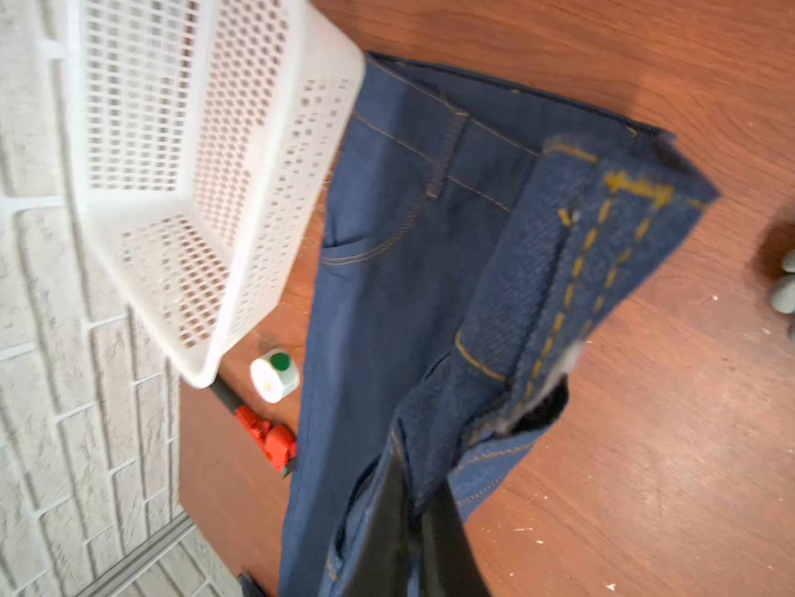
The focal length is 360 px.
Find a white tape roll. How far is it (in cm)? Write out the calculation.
Pixel: (275, 370)
Edges: (264, 355), (285, 395)
Apparent size = √((285 − 264)² + (395 − 355)²) = 45 px
Actual size ≈ 5.0 cm
Depth = focal length × actual size ÷ apparent size = 360 × 5.0 ÷ 45 = 40.0 cm
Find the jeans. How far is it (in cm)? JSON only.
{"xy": [432, 251], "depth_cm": 28.8}
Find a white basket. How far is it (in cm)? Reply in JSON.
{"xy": [214, 77], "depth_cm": 38.1}
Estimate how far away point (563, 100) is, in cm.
21.8
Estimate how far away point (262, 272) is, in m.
0.337
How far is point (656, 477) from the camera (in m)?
0.245
